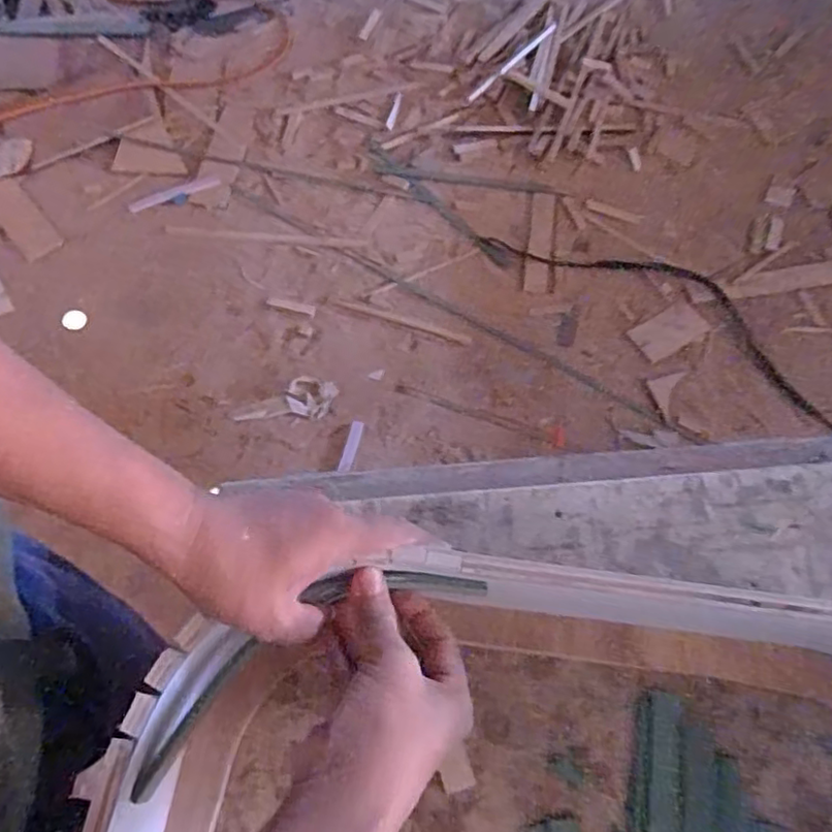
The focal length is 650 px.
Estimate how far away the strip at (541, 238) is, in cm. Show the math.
Edges: (544, 193), (536, 294)
Physical span ≈ 25.7 cm
Span in the image = √((544 - 536)² + (294 - 193)²) = 101 px
Distance from the camera = focal length × physical span / span in the image = 650 × 25.7 / 101 = 165.4 cm
